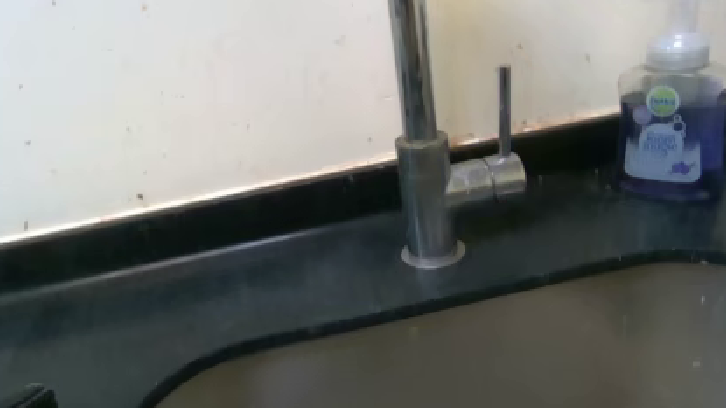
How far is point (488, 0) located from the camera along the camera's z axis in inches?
18.68

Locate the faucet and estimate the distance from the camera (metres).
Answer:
(413, 102), 0.384 metres

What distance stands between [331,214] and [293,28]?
15.3cm

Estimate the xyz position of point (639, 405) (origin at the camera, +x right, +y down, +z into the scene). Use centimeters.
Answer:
(20.8, 15.2, 43.4)

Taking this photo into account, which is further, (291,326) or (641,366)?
(641,366)

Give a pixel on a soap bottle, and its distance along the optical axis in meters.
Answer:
(676, 116), 0.451 meters

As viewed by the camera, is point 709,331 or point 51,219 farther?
point 51,219

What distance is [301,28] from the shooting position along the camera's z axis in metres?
0.448

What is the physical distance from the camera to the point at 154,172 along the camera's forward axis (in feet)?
1.532

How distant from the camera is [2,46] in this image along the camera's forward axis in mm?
415

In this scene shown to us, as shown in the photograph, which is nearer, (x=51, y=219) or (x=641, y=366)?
(x=641, y=366)

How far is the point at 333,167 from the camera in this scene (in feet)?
1.609

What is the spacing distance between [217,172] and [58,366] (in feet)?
0.624

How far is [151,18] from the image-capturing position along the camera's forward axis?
1.400ft

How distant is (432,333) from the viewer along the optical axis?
387 millimetres

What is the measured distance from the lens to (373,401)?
1.303 ft

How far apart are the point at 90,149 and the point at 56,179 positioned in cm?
3.8

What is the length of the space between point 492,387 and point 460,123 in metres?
0.223

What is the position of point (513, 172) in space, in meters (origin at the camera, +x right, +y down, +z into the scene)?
(0.105, -0.022, 0.408)
